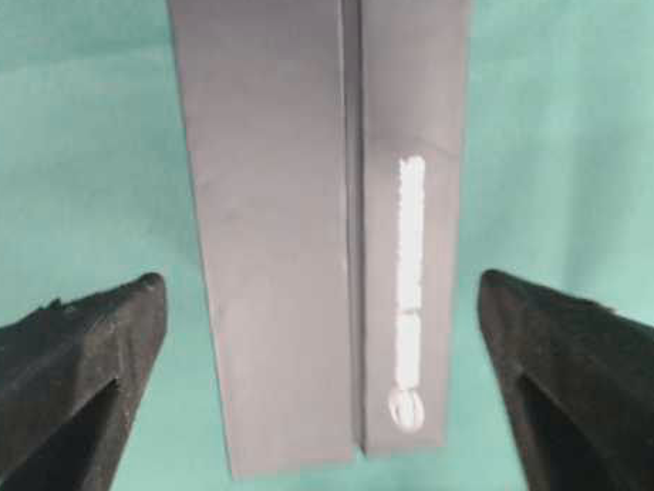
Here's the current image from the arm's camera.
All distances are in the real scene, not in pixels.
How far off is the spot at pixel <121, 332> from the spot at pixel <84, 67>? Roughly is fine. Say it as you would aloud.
Thirteen centimetres.
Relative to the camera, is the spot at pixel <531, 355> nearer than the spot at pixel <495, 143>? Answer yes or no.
Yes.
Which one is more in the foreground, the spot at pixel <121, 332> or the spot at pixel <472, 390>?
The spot at pixel <121, 332>.
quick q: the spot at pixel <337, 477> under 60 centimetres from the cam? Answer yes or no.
Yes.
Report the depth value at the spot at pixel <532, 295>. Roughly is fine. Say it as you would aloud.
Fifteen centimetres.
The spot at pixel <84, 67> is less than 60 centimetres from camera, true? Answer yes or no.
Yes.
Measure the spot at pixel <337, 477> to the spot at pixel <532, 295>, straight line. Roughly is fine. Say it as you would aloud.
Twenty-two centimetres.
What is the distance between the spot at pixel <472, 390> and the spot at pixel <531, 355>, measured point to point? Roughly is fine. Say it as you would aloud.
Twenty centimetres.
